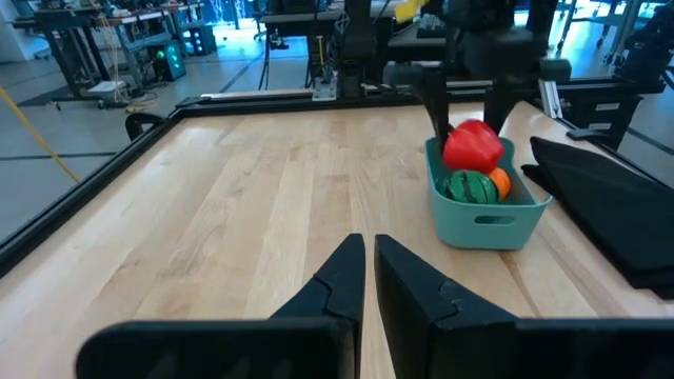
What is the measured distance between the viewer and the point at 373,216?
387mm

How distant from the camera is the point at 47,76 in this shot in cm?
454.8

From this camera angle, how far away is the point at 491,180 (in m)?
0.33

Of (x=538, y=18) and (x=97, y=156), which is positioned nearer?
(x=538, y=18)

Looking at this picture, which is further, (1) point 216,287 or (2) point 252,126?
(2) point 252,126

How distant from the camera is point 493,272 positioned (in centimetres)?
30.2

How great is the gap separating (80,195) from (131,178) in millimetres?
73

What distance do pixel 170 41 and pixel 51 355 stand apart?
4.50 metres

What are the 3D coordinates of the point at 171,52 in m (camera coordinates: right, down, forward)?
(-1.975, -1.656, 3.970)

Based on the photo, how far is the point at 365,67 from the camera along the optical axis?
697 millimetres

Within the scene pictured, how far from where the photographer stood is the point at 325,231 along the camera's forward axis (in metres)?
0.37

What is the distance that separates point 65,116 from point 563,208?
177.50 inches

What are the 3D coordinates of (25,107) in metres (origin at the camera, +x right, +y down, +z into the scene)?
(-3.513, -0.956, 3.783)

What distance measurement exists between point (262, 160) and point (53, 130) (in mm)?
3780

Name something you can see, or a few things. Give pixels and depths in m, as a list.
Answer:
- teal tupperware (490, 223): 0.313 m
- black flat rectangle (621, 211): 0.342 m

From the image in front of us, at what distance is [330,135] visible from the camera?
0.60 m

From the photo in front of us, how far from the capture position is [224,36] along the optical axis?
4.62 metres

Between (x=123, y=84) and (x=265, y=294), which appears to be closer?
(x=265, y=294)
